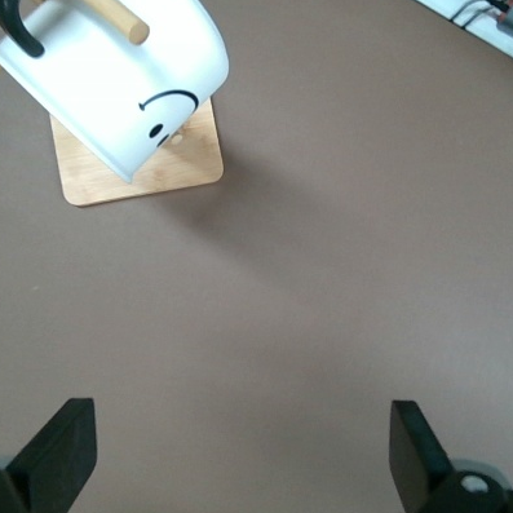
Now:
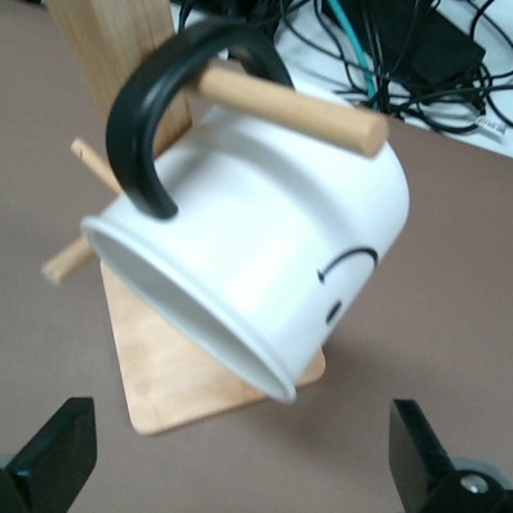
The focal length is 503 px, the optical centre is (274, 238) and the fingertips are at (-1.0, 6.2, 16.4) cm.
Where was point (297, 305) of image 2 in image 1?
[124, 124]
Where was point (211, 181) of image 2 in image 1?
[69, 32]
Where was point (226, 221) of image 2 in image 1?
[76, 63]
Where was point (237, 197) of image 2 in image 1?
[85, 45]
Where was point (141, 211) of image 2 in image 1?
[20, 48]
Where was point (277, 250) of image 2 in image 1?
[110, 86]
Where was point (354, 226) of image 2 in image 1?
[169, 75]
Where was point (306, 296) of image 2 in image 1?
[133, 119]
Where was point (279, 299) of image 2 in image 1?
[110, 119]
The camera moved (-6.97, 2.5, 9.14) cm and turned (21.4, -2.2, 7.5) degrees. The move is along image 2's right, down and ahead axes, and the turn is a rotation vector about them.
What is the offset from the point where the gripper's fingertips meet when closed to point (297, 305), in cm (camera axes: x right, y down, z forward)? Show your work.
Same point in image 1: (124, 124)
Lens distortion: small
Without the rotation = (124, 124) rotated by (-21.4, 2.2, -7.5) degrees = (145, 333)
Parallax in x = 145 - 297 = -152 px
Pixels from centre = 145 - 274 = -129 px
Depth = (focal length × move right - pixels from centre × move ahead) / parallax = (503 × (-6.97) - (-129) × 9.14) / (-152) = (-3505.91 - (-1179.06)) / (-152) = -2326.85 / (-152) = 15.3 cm
Right of the camera = (x - centre x) × depth / focal length = (297 - 274) × 15.3 / 503 = 0.7 cm
Down from the camera = (y - centre y) × depth / focal length = (305 - 238) × 15.3 / 503 = 2.0 cm
From the fingertips = (right, down, depth) - fingertips = (0.7, 2.0, 15.3) - (-1.0, 6.2, 16.4) = (1.7, -4.2, -1.1) cm
Between the fingers? no
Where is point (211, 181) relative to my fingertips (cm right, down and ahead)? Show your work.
Same point in image 1: (69, 32)
Lens distortion: small
Without the rotation = (69, 32) rotated by (-21.4, 2.2, -7.5) degrees = (93, 256)
Parallax in x = 93 - 211 = -118 px
Pixels from centre = 93 - 274 = -181 px
Depth = (focal length × move right - pixels from centre × move ahead) / parallax = (503 × (-6.97) - (-181) × 9.14) / (-118) = (-3505.91 - (-1654.34)) / (-118) = -1851.57 / (-118) = 15.7 cm
Right of the camera = (x - centre x) × depth / focal length = (211 - 274) × 15.7 / 503 = -2.0 cm
Down from the camera = (y - centre y) × depth / focal length = (181 - 238) × 15.7 / 503 = -1.8 cm
From the fingertips = (right, down, depth) - fingertips = (-2.0, -1.8, 15.7) - (-1.0, 6.2, 16.4) = (-1.0, -8.0, -0.7) cm
Between the fingers? no
